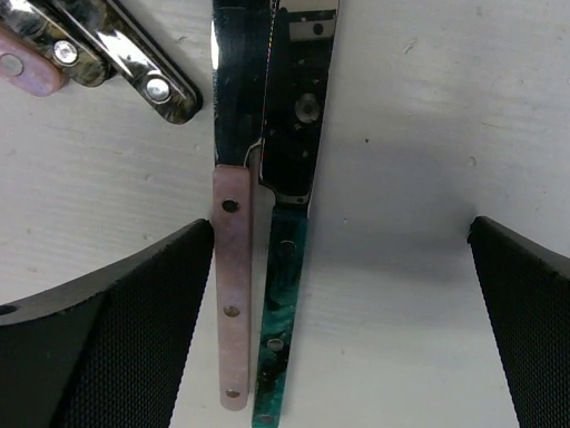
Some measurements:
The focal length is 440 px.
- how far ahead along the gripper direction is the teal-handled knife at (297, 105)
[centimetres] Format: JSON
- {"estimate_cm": 1.3}
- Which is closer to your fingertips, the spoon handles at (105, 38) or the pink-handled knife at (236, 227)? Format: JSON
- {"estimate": "pink-handled knife"}
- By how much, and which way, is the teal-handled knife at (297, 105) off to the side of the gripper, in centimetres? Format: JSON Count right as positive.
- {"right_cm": -1.3}
